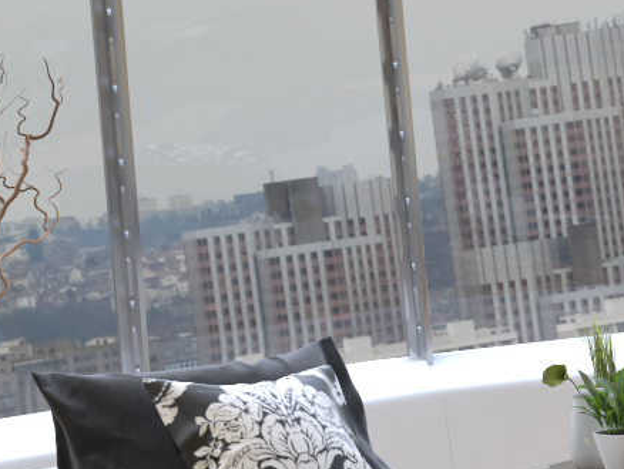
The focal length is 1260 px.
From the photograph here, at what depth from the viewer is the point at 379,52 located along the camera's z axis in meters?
5.41

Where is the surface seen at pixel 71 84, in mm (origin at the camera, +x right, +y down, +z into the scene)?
(-956, -596, 5052)

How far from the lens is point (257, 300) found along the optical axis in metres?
5.50

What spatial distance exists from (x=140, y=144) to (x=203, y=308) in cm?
77

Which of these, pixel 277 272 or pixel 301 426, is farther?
pixel 277 272

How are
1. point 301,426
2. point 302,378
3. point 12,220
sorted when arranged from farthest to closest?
1. point 12,220
2. point 302,378
3. point 301,426

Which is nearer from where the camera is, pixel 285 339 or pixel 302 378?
pixel 302 378

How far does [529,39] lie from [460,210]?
2.64 feet

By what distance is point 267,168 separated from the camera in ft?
17.6

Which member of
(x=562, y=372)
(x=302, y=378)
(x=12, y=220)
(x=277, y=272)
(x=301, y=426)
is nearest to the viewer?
(x=301, y=426)

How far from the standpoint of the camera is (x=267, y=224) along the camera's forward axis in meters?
5.43

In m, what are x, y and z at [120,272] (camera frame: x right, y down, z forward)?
(-0.80, 0.16, 5.27)

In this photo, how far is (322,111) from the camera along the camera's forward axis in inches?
212

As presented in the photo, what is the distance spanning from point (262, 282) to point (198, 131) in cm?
73

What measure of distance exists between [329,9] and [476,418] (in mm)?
1810

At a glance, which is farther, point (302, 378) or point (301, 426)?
point (302, 378)

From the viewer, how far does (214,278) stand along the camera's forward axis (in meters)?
5.42

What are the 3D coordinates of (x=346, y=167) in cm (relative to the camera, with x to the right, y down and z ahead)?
(15, -29, 549)

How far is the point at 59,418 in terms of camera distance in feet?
11.9

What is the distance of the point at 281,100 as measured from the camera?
5.33 m

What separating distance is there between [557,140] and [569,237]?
0.43m

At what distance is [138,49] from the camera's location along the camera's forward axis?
5.10 metres

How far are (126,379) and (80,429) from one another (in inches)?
8.1
